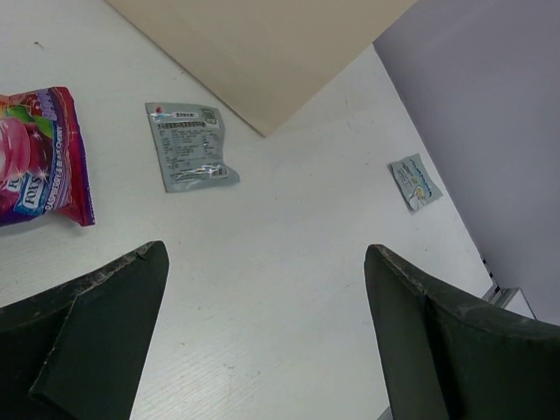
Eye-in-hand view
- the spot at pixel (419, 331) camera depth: 3.6 in
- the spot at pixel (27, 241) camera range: 12.8 in
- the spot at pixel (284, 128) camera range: 21.4 in
